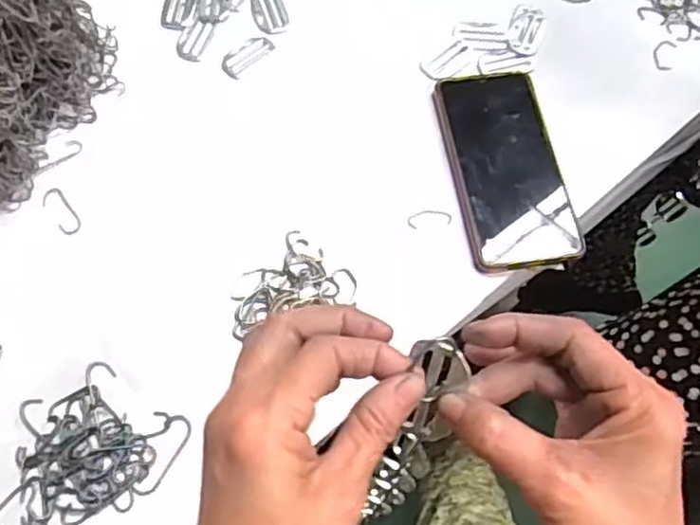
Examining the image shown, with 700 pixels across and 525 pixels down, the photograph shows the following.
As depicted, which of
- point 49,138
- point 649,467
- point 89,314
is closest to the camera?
point 649,467

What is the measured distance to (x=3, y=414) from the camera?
43.8 centimetres

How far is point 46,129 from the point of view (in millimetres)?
522

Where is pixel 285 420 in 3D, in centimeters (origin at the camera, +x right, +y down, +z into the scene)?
(-2.2, 5.5, 23.6)

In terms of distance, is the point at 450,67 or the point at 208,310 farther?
the point at 450,67

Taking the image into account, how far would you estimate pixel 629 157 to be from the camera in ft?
1.739

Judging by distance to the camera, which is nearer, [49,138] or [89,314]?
[89,314]

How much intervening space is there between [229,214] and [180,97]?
117mm

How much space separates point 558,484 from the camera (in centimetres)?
24.6

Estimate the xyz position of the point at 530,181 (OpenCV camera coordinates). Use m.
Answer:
(0.135, -0.061, 0.511)

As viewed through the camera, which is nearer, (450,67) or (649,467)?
(649,467)

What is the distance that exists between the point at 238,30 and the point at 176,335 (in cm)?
27.1

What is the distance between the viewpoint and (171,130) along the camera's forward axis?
537 millimetres

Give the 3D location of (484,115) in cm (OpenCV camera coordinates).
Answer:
(10.5, -11.6, 53.7)

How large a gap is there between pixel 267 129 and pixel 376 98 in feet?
0.301

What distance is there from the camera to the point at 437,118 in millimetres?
542

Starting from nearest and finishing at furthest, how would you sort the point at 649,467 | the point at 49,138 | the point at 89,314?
the point at 649,467
the point at 89,314
the point at 49,138

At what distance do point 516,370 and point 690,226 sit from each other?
90.6 centimetres

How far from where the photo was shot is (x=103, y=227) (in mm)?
496

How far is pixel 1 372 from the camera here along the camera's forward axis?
17.75 inches

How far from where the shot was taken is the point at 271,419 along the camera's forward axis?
0.234 meters

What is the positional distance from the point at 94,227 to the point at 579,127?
1.244 ft

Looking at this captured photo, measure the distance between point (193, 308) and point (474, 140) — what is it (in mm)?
244
